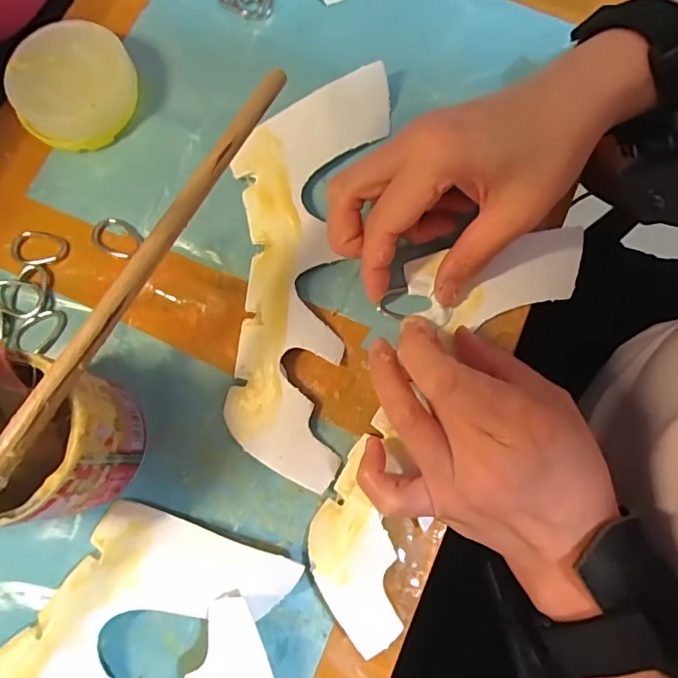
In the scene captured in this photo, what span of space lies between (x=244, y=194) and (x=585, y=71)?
0.571ft

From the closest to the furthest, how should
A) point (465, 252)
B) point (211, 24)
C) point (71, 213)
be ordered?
point (465, 252)
point (71, 213)
point (211, 24)

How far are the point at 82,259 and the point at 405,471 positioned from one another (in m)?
0.200

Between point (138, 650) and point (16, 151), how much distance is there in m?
0.266

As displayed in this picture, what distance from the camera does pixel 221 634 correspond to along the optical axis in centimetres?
22.2

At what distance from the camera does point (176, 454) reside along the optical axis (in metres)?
0.255

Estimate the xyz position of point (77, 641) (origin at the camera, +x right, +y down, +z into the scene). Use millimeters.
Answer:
(-112, 130, 224)

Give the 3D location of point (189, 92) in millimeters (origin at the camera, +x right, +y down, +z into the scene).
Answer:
(-86, -143, 301)

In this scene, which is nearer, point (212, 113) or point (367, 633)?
point (367, 633)

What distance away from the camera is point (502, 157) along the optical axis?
21.9 centimetres

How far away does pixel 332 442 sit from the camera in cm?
25.8

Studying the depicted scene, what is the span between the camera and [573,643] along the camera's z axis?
22.4 cm

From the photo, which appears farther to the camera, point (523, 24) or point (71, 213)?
point (523, 24)

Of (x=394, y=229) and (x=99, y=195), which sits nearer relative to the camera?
(x=394, y=229)

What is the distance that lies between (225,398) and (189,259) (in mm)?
79

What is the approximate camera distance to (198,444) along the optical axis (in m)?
0.255

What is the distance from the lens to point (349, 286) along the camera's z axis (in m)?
0.277

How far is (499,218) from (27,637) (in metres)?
0.282

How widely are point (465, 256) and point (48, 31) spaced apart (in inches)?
9.95

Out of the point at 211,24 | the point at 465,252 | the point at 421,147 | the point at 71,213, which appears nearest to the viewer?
the point at 421,147

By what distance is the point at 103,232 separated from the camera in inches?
11.07

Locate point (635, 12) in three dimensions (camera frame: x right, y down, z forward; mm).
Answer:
(137, -150, 237)

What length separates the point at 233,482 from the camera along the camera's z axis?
25.1cm
